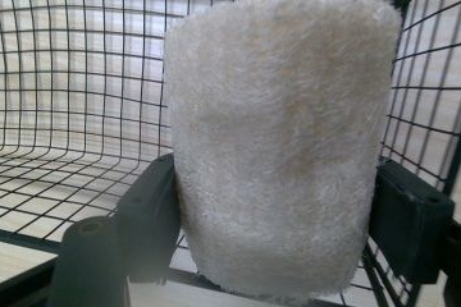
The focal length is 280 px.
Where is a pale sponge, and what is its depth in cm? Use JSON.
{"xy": [278, 63], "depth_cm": 5.5}
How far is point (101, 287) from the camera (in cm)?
5.0
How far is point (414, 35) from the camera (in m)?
0.140
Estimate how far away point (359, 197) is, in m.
0.071
